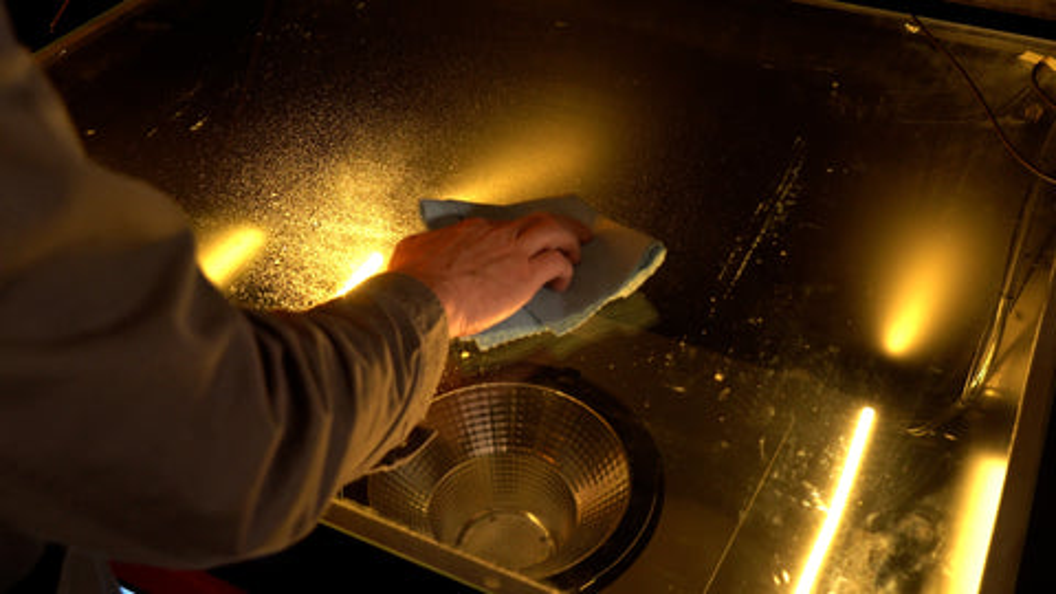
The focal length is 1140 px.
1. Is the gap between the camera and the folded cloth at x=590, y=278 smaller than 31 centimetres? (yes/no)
No
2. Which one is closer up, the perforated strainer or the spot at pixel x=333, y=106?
perforated strainer
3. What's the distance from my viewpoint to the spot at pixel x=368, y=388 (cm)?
51.6
